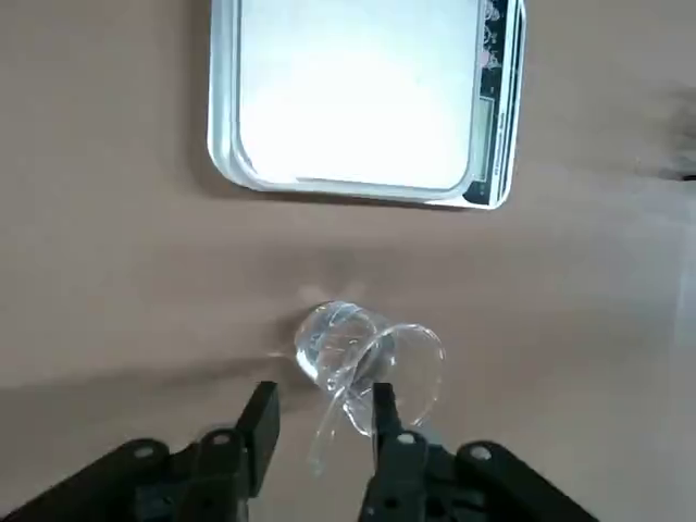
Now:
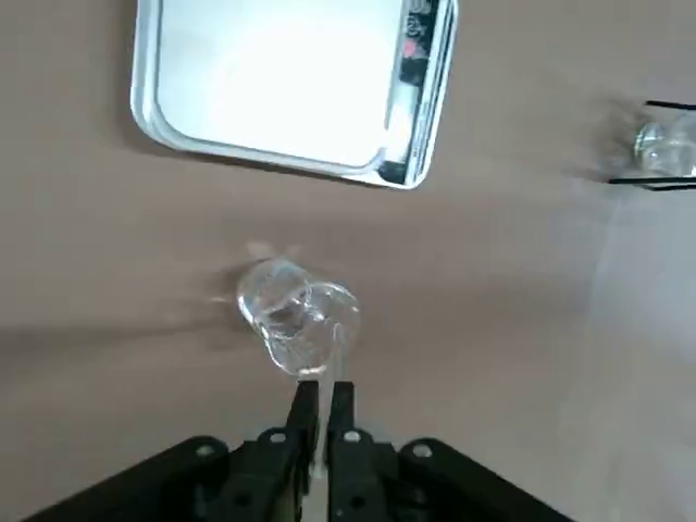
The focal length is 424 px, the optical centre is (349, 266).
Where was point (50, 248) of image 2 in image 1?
[122, 315]
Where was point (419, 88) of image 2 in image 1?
[494, 99]
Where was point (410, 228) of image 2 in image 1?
[491, 252]
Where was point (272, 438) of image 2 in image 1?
on the gripper
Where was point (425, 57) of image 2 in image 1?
[499, 65]
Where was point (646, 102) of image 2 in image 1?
out of view
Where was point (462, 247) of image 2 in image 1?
[545, 267]
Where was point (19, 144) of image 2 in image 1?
[86, 203]
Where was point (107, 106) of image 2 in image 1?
[175, 151]
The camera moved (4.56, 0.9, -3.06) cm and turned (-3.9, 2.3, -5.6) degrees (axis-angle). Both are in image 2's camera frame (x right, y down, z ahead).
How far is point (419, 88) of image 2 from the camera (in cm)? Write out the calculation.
Same point in image 1: (494, 99)
Lens distortion: small
Without the rotation = (494, 99) rotated by (3.9, -2.3, 5.6) degrees = (496, 82)
Disparity in x = 496 − 419 = 77 px
Pixels from centre = 496 − 349 = 147 px
Depth = (focal length × move right − pixels from centre × move ahead) / disparity = (424 × 4.56 − 147 × (-3.06)) / 77 = (1933.44 − (-449.82)) / 77 = 2383.26 / 77 = 31.0 cm
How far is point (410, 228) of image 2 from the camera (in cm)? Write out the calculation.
Same point in image 1: (491, 252)
Lens distortion: small
Without the rotation = (491, 252) rotated by (3.9, -2.3, 5.6) degrees = (475, 236)
Disparity in x = 475 − 410 = 65 px
Pixels from centre = 475 − 349 = 126 px
Depth = (focal length × move right − pixels from centre × move ahead) / disparity = (424 × 4.56 − 126 × (-3.06)) / 65 = (1933.44 − (-385.56)) / 65 = 2319 / 65 = 35.7 cm
